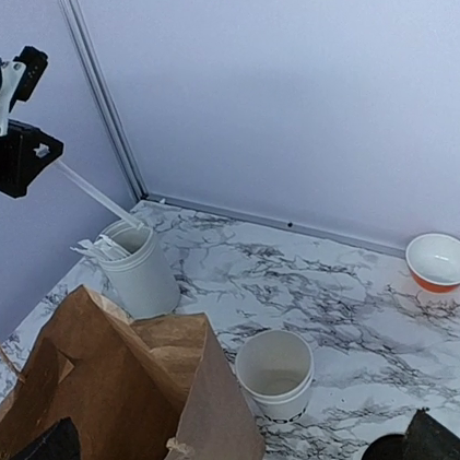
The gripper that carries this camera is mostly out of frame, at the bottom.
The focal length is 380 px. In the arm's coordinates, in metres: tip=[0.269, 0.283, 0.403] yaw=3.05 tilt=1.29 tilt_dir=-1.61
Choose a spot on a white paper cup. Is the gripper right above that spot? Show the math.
White paper cup: at (276, 377)
Spot straight below the gripper: below the image
Error right in the image ≈ -0.014 m
Error up in the image ≈ 0.198 m
Image right, in the arm's axes = (cos(yaw), sin(yaw)) = (cos(3.05), sin(3.05)) = (-0.996, 0.091)
Image up, in the arm's axes = (-sin(yaw), cos(yaw)) = (-0.091, -0.996)
Move = error right × image right + error up × image up = -0.014 × (-0.996, 0.091) + 0.198 × (-0.091, -0.996) = (-0.004, -0.198) m
Goal = tip + move = (0.269, 0.283) + (-0.004, -0.198) = (0.265, 0.085) m
Length of the move = √((-0.004)² + (-0.198)²) = 0.198 m
Lined up (within 0.02 m)? 0.198 ≥ 0.02, so no
